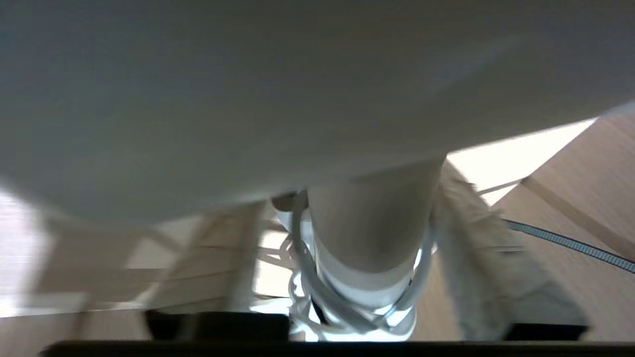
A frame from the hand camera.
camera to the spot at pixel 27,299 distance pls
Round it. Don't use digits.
Sixteen centimetres
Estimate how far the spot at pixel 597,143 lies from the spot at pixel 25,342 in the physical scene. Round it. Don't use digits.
Thirty-two centimetres
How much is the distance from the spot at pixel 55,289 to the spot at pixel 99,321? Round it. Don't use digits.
Three centimetres
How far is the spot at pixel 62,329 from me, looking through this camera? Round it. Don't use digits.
Seventeen centimetres
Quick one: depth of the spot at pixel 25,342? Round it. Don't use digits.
Sixteen centimetres
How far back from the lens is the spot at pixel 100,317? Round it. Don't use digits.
Eighteen centimetres
